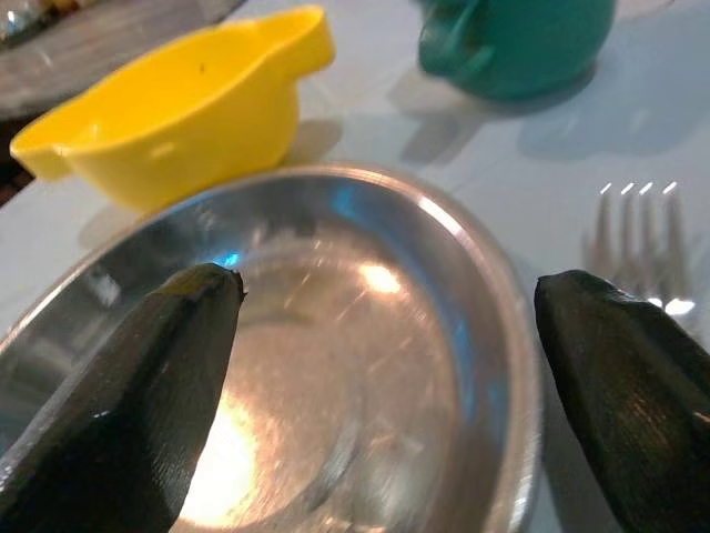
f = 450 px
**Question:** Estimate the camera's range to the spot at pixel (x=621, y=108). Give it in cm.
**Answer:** Close to 16.8 centimetres.

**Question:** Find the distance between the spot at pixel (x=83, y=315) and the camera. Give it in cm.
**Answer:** That's 17.3 centimetres.

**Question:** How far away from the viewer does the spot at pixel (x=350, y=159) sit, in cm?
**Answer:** That's 20.7 centimetres.

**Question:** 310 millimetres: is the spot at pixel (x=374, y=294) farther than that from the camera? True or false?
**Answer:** false

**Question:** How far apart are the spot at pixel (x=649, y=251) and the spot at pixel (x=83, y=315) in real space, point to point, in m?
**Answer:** Around 0.192 metres.

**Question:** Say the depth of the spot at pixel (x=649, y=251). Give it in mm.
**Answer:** Depth: 118 millimetres.

